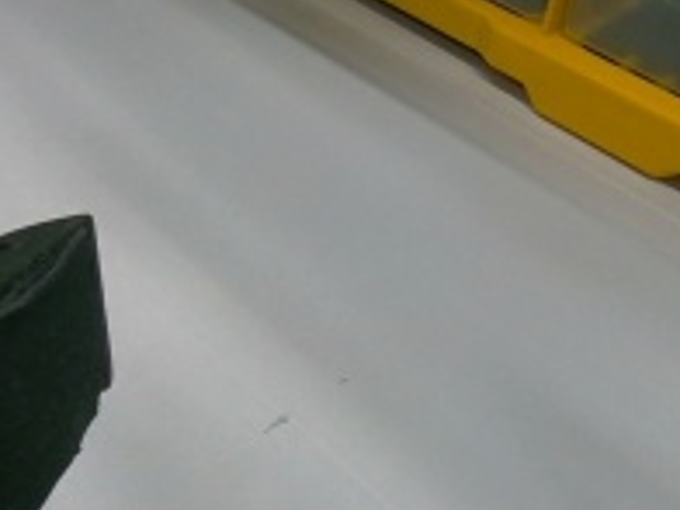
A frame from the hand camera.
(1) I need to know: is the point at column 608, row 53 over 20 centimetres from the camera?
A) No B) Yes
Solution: B
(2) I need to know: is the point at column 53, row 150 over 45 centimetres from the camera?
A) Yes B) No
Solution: B
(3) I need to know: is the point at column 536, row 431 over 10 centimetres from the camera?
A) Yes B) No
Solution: A
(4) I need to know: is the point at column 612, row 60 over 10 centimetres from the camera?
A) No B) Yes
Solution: B
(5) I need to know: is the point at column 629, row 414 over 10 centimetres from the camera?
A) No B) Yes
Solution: B
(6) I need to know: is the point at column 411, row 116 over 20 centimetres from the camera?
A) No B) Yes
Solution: B
